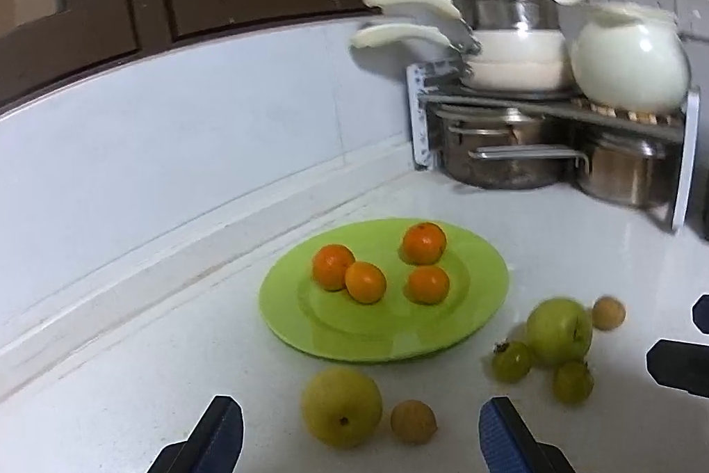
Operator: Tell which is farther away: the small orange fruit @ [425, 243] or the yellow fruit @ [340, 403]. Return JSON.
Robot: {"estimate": "small orange fruit"}
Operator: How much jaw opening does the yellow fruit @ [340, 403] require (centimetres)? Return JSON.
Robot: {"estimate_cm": 4.8}
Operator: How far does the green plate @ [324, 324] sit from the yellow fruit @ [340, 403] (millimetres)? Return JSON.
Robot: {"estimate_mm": 118}
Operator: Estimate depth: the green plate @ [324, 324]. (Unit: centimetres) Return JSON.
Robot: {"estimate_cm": 34.8}
